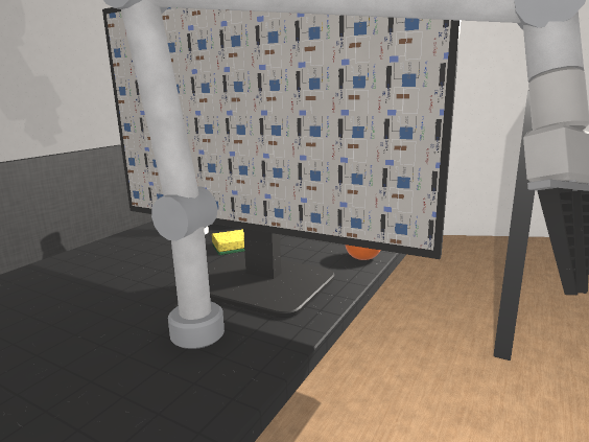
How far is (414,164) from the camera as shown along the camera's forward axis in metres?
0.532

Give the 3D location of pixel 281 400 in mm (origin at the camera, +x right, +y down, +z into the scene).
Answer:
(-14, 196, 465)

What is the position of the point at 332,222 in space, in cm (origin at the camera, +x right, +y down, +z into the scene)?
(5.4, 0.2, 60.8)

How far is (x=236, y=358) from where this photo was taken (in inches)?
20.06

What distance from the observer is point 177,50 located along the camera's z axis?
65.7 cm

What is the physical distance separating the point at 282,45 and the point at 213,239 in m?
0.428

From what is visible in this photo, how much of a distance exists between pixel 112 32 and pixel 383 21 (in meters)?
0.468

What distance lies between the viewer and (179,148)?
478 millimetres

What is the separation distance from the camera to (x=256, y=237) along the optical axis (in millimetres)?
694

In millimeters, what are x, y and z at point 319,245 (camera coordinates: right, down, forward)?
(50, 49, 877)

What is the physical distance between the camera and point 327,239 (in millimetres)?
621

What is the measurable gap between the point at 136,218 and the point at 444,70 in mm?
964

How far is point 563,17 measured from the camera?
35.2 cm

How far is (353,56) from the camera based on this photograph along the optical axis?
20.93 inches

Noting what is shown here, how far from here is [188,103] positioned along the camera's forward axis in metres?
0.674

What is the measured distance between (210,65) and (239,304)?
358mm

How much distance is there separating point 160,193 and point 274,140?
10.32 inches

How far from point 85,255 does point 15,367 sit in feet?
1.226
